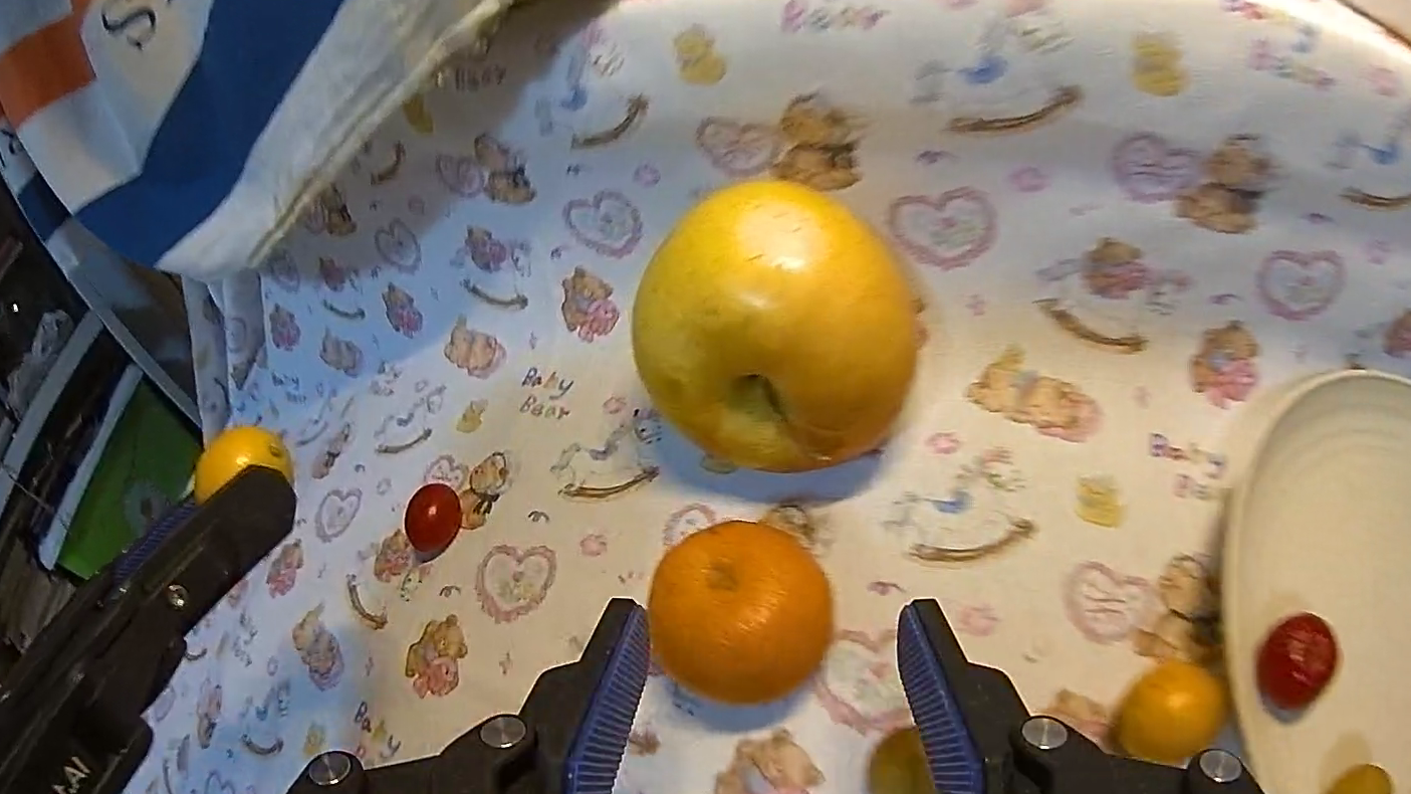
Prompt: What's the yellow fruit near [776, 345]'s width?
Response: Around 83 millimeters.

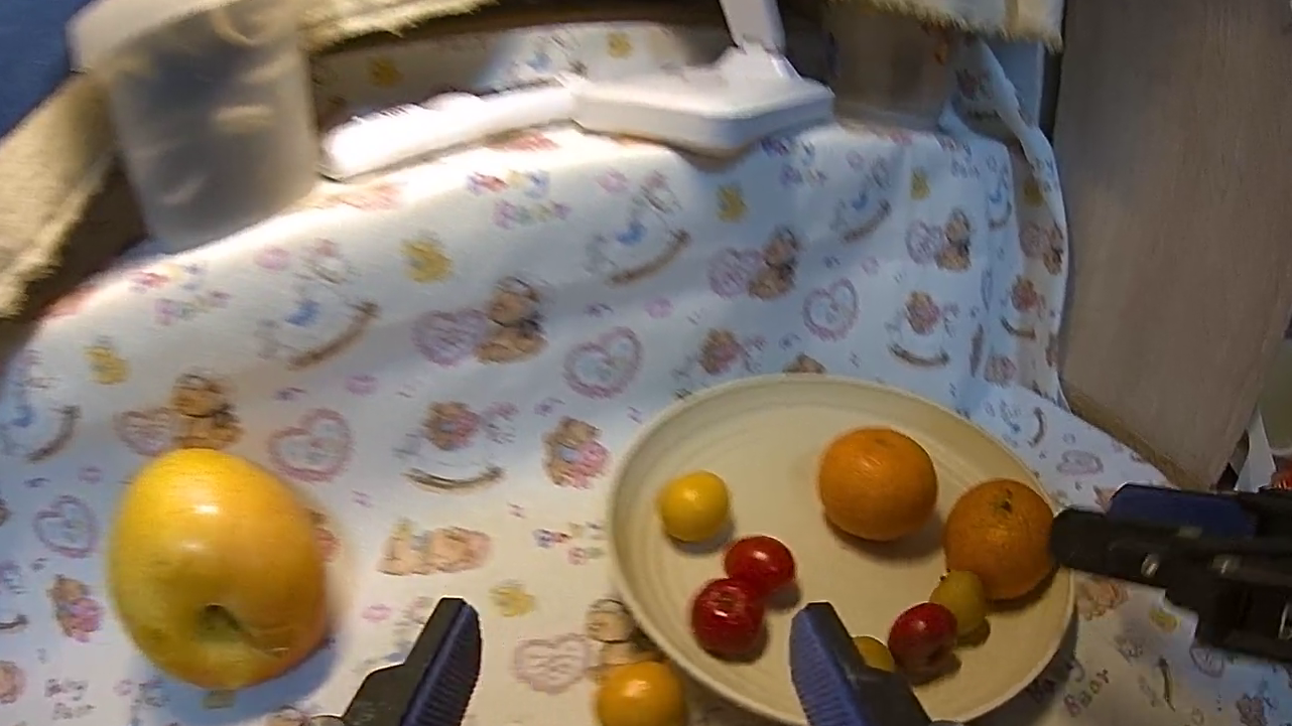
Prompt: What's the red tomato near [725, 616]'s width?
Response: Around 25 millimeters.

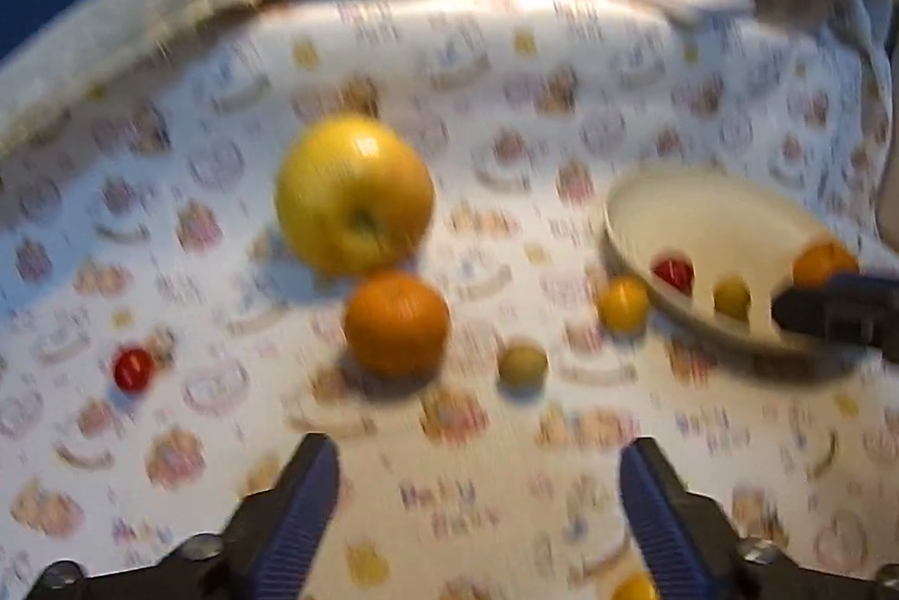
Prompt: What's the orange near [393, 312]'s width?
Response: Around 48 millimeters.

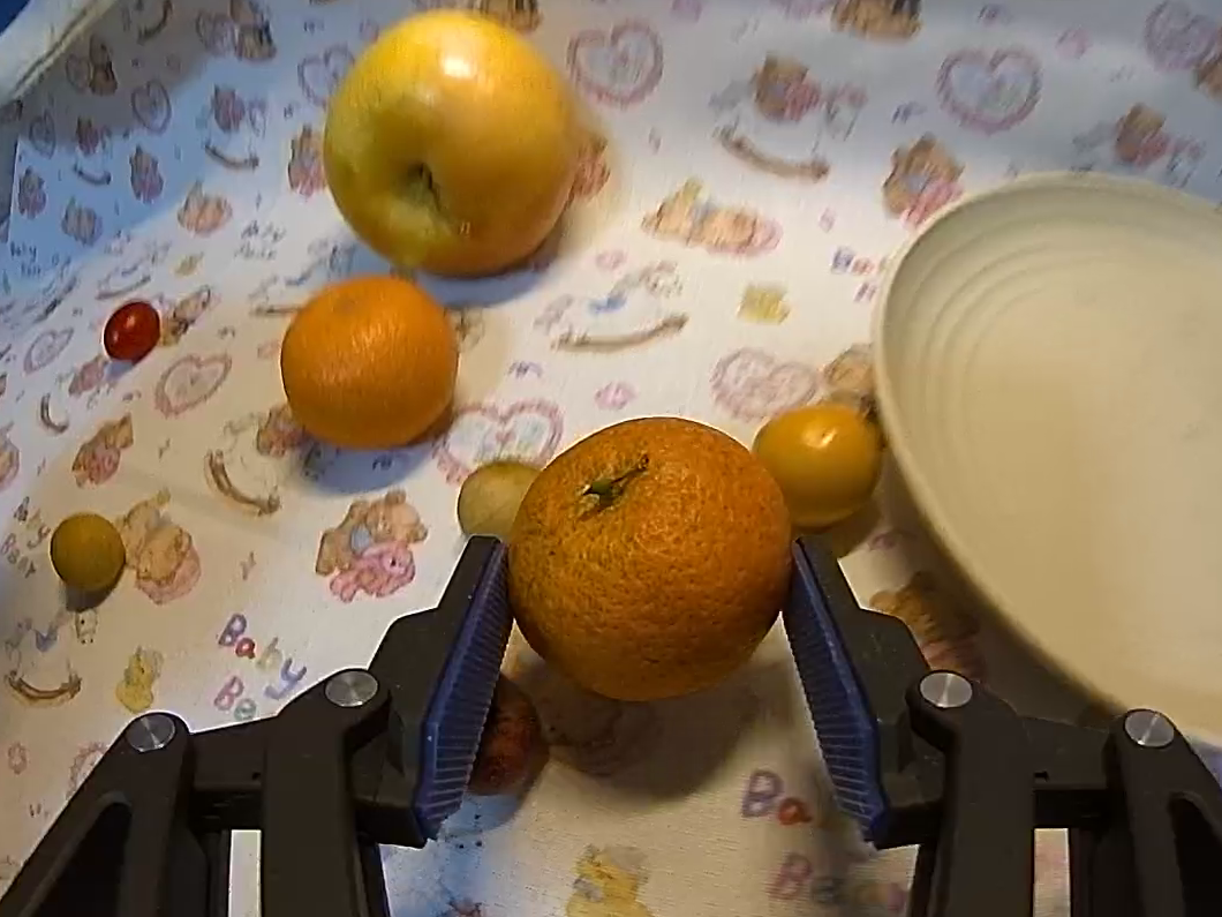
Prompt: What's the large orange near [650, 541]'s width?
Response: Around 44 millimeters.

